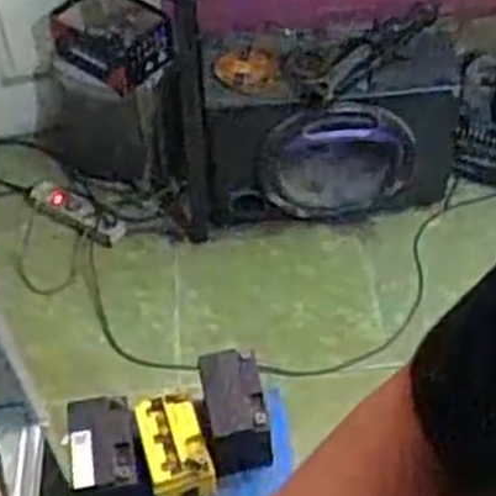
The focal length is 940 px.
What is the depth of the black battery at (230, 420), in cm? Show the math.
Edge pixels: (222, 350), (246, 471)
Physical size ≈ 14.7 cm
Size in the image = √((246 − 222)² + (471 − 350)²) = 123 px
Distance = focal length × physical size / size in the image = 940 × 14.7 / 123 = 112.3 cm
